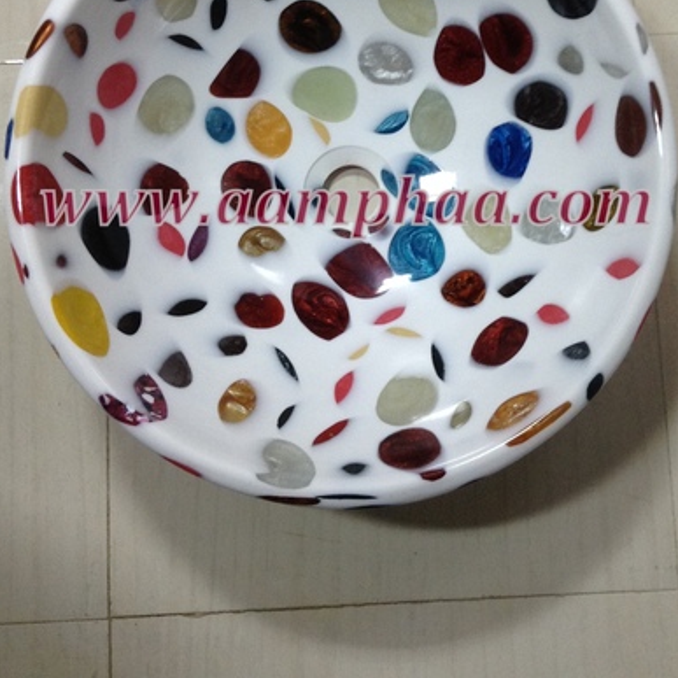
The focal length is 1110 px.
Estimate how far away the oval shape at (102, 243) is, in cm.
70.5
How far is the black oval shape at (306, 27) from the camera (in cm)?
77.0
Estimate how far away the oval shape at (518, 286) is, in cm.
73.6
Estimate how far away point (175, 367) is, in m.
0.69
